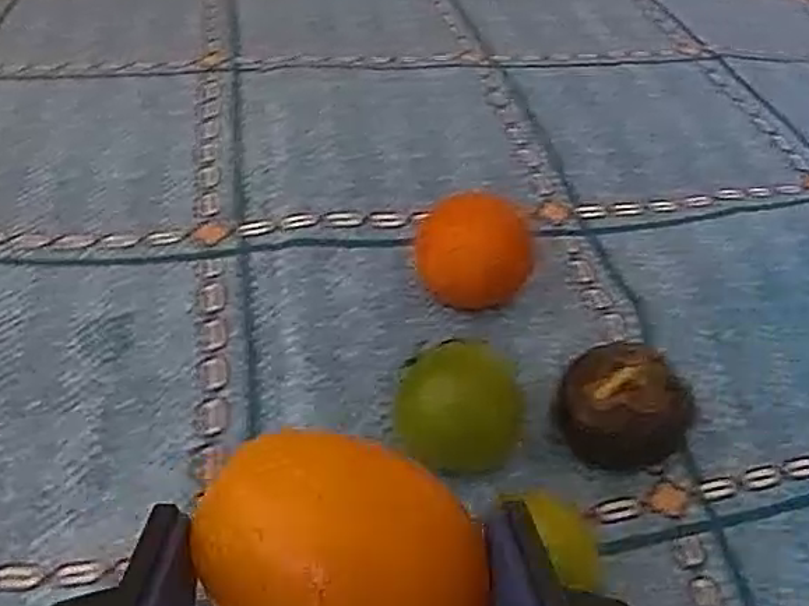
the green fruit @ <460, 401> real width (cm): 3
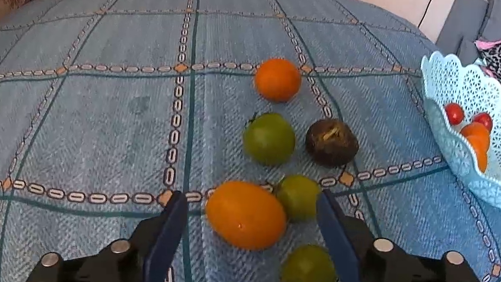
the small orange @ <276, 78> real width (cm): 4
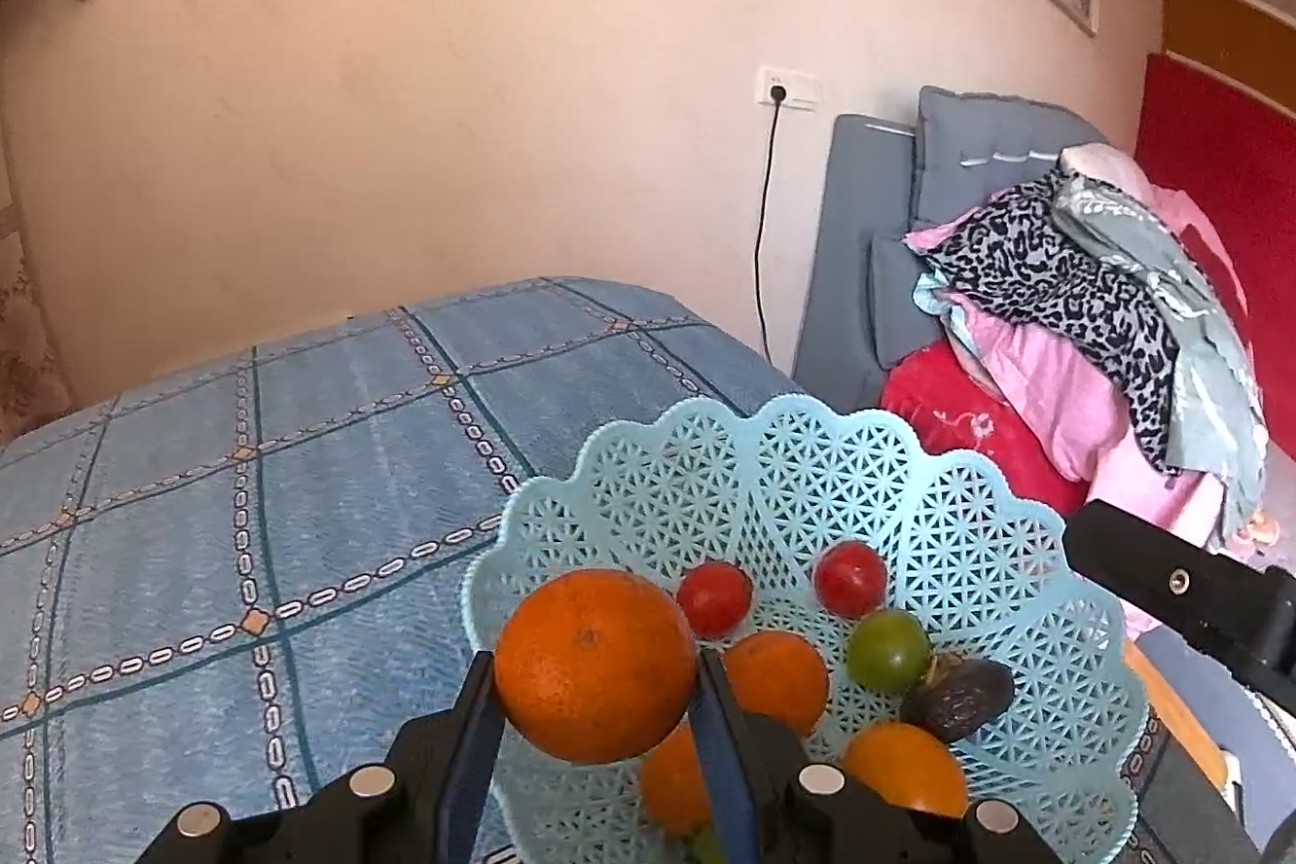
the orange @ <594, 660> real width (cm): 4
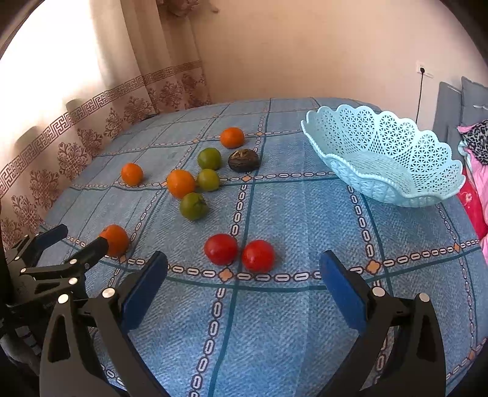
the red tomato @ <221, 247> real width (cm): 3
